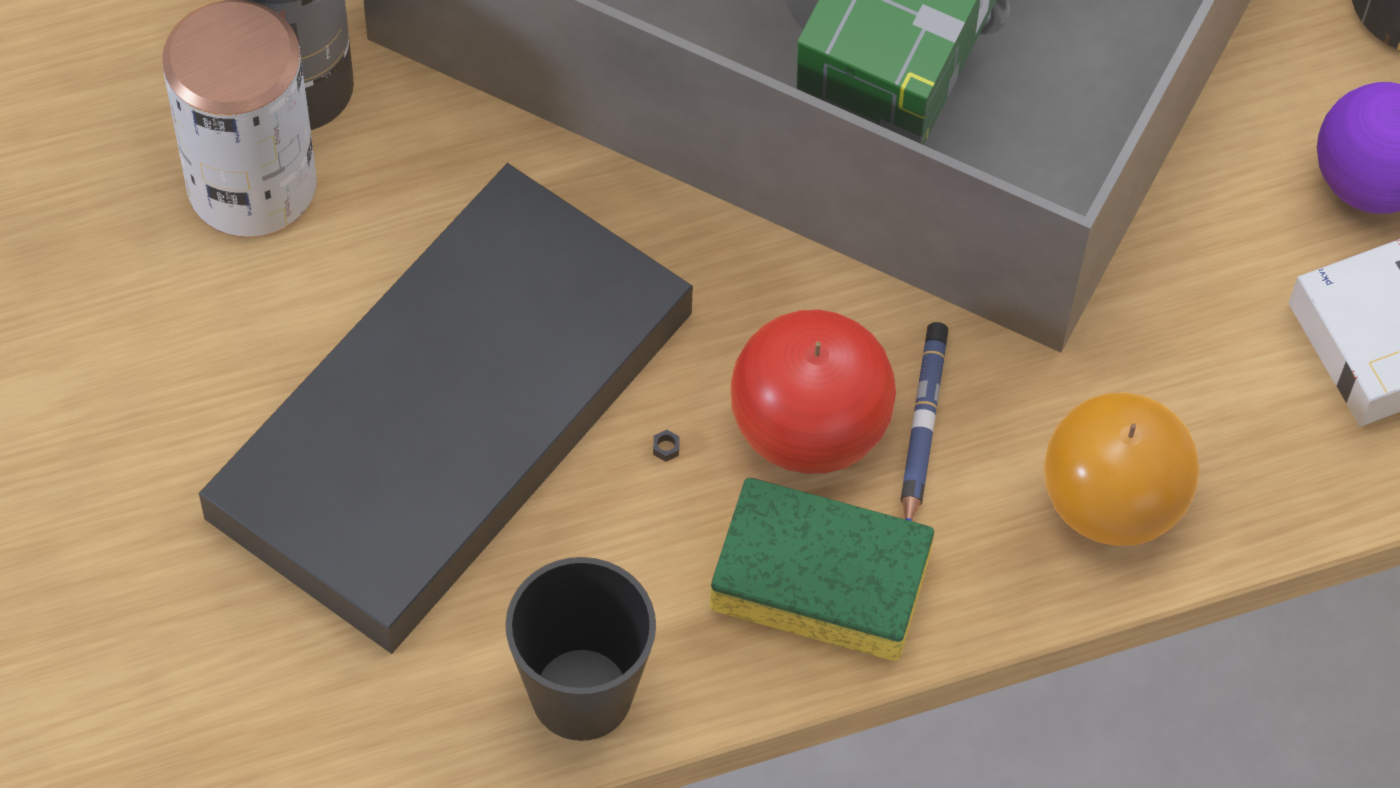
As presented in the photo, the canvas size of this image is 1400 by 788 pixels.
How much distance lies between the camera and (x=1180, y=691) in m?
2.406

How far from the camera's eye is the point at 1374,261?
5.787ft

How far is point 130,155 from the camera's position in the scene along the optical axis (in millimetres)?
1809

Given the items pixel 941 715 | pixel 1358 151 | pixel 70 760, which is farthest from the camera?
pixel 941 715

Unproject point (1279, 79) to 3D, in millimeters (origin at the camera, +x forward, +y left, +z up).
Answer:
(1848, -304, 165)

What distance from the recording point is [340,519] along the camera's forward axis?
1.679 m

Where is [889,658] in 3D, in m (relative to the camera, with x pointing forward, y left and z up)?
(1.680, -0.090, -0.126)

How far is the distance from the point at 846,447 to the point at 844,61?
185 millimetres

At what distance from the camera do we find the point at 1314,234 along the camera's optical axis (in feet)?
5.916

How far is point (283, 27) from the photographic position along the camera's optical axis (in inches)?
67.01

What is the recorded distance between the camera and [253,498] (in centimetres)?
168.3

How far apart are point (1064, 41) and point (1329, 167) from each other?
0.534 ft

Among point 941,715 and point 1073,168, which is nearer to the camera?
point 1073,168

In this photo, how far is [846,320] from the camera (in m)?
1.699

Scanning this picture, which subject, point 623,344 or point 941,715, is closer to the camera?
point 623,344

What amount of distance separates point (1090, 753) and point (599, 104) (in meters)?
0.779

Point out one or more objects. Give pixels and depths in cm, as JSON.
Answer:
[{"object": "cup", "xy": [581, 644], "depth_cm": 167.3}, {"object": "box", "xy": [447, 406], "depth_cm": 171.0}]

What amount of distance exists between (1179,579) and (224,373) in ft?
1.577
